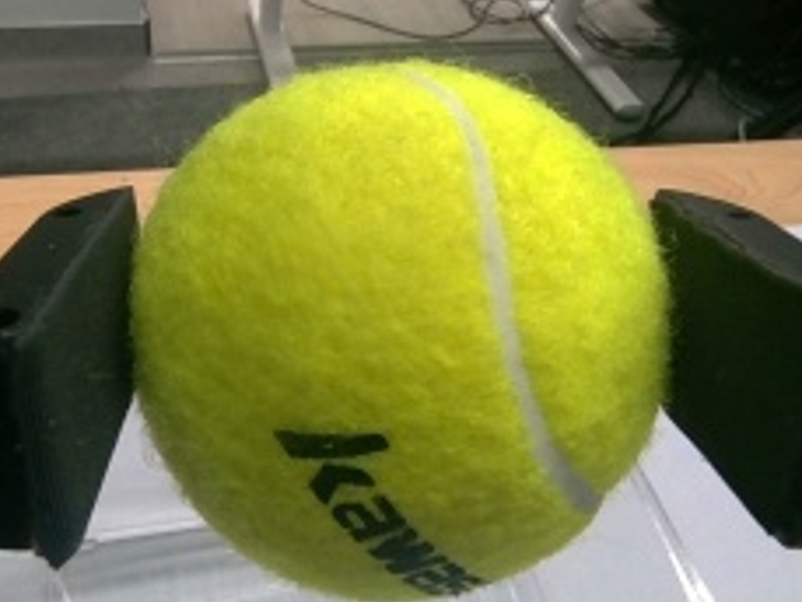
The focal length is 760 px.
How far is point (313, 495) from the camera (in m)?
0.09
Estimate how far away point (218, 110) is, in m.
1.63
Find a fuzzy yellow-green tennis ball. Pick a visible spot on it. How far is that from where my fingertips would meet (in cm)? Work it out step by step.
Where the fingertips would meet: at (376, 275), depth ≈ 10.8 cm
Fuzzy yellow-green tennis ball: at (397, 323), depth ≈ 7.8 cm
Ahead = object depth - fingertip depth = 7.8 - 10.8 = -3.0 cm
Right of the fingertips ≈ 0.1 cm
Down from the fingertips ≈ 0.6 cm
Total distance = √(ahead² + right² + down²) = √((-3.0)² + 0.1² + 0.6²) = 3.1 cm
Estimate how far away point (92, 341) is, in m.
0.09
